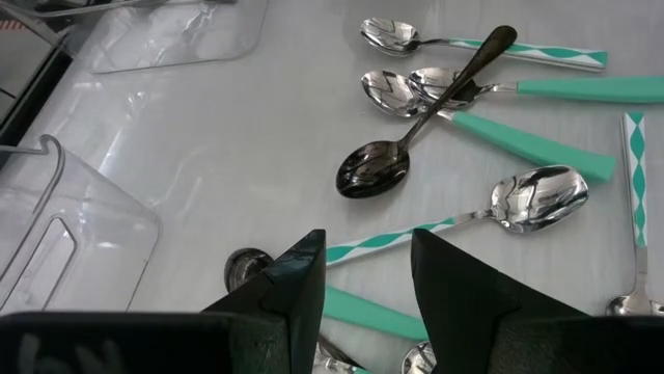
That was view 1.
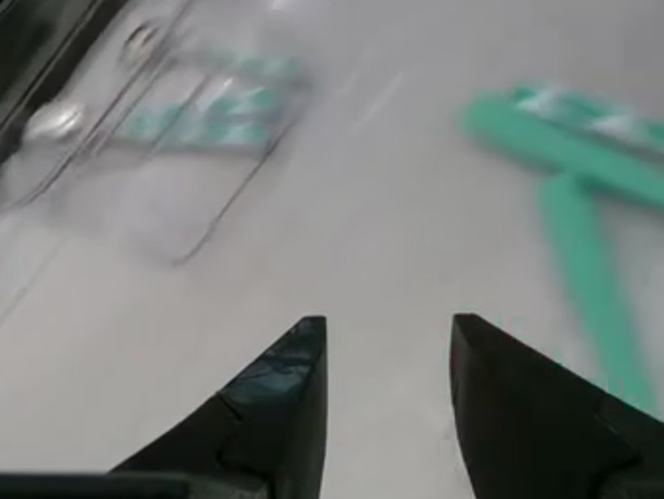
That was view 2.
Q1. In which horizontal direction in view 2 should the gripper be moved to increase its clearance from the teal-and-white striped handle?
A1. left

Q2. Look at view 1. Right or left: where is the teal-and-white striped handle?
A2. right

